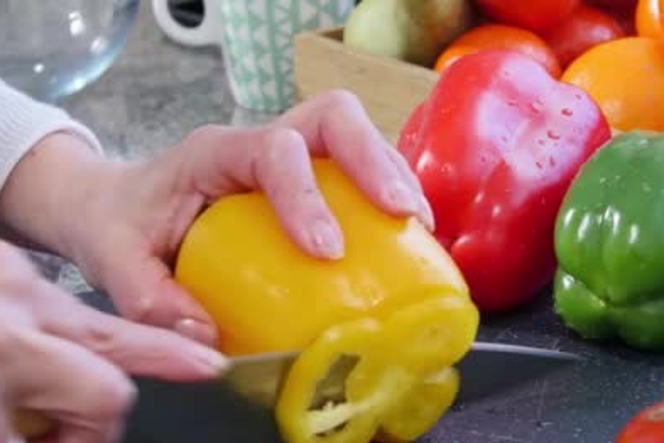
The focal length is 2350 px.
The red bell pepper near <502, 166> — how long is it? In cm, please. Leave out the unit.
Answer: 10.0
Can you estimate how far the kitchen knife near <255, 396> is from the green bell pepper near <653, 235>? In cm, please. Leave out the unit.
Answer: 16.9
